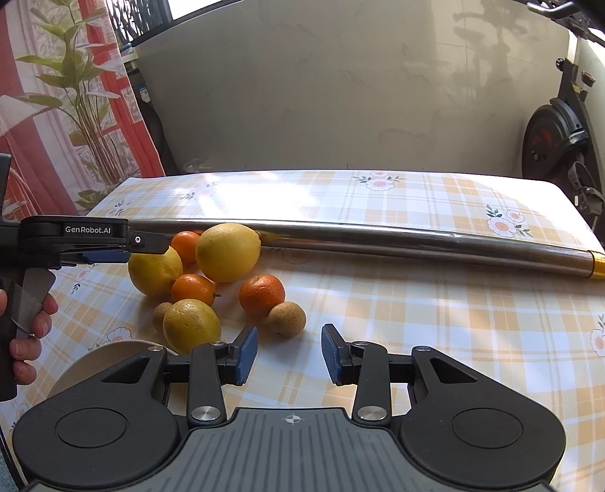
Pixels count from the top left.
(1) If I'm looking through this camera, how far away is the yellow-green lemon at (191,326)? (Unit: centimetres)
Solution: The yellow-green lemon at (191,326) sits about 19.8 cm away.
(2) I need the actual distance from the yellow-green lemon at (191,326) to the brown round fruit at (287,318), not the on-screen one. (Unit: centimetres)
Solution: Close to 7.2 cm.
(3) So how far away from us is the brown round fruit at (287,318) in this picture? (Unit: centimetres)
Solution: It's about 20.7 cm away.
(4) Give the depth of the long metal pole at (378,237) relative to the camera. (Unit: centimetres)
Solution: About 24.8 cm from the camera.
